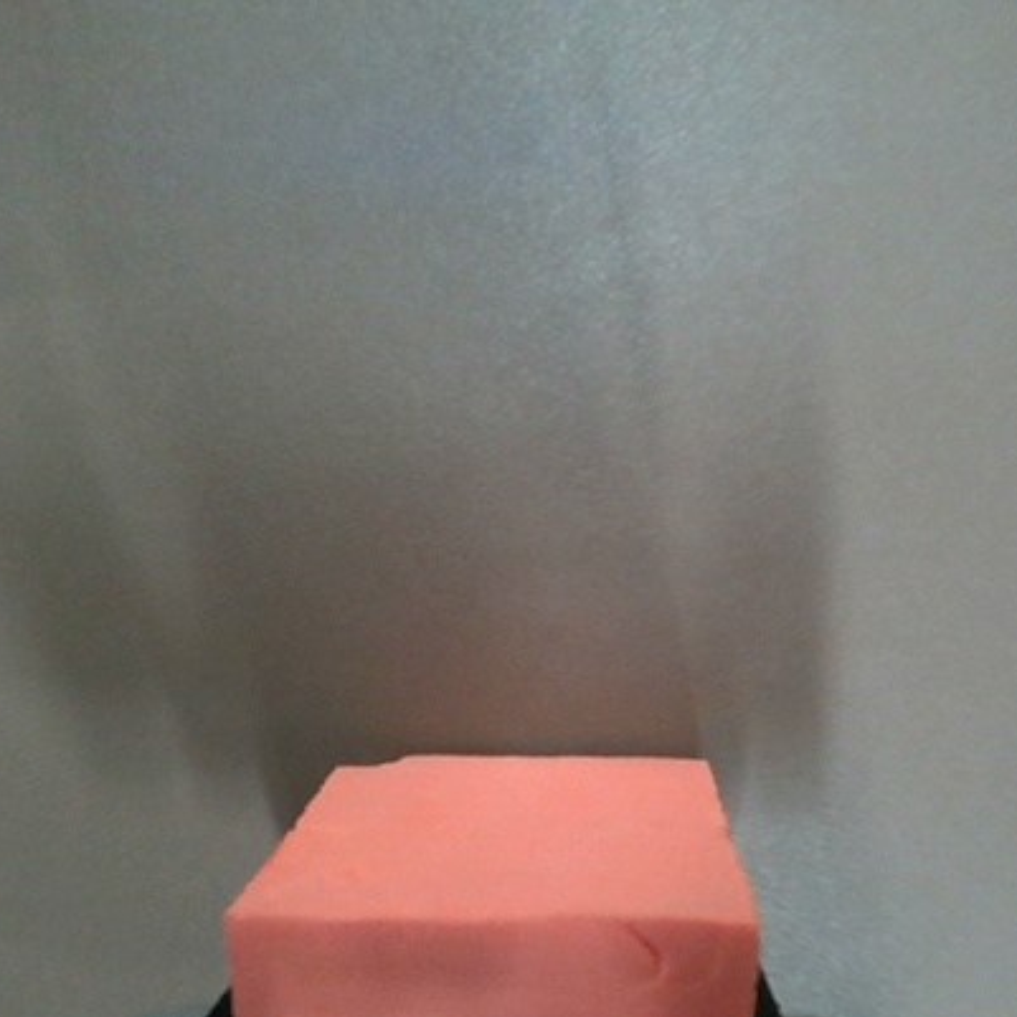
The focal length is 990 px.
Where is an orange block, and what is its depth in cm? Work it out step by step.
Pixel: (498, 952)
Edges: (232, 986), (754, 986)
Size in pixels = 754 - 232 = 522 px
Physical size ~ 6.1 cm
Distance = focal length * physical size / size in pixels = 990 * 6.1 / 522 = 11.6 cm
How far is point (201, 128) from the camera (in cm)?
15.5
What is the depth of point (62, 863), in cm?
17.8
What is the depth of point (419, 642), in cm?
17.0
